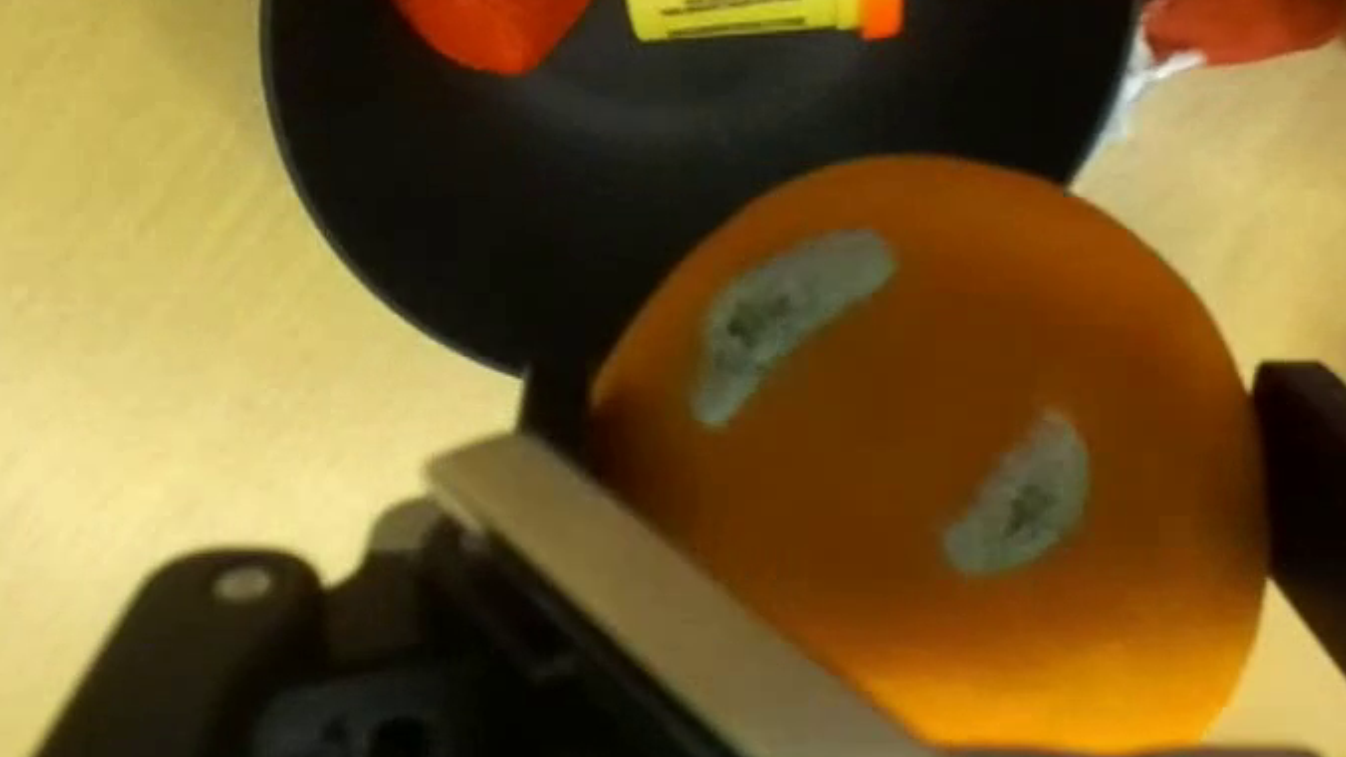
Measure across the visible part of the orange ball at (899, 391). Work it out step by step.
Actual size ~ 6.8 cm
Endpoints: (700, 242), (1247, 652)
Apparent size = sqrt((1247 - 700)**2 + (652 - 242)**2) = 684 px
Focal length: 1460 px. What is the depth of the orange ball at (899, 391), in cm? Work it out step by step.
Depth = focal length * actual size / apparent size = 1460 * 6.8 / 684 = 14.5 cm
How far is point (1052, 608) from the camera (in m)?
0.133
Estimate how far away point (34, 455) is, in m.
0.402
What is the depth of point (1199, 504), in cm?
14.1
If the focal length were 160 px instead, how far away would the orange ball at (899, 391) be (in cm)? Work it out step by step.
Depth = focal length * actual size / apparent size = 160 * 6.8 / 684 = 1.6 cm
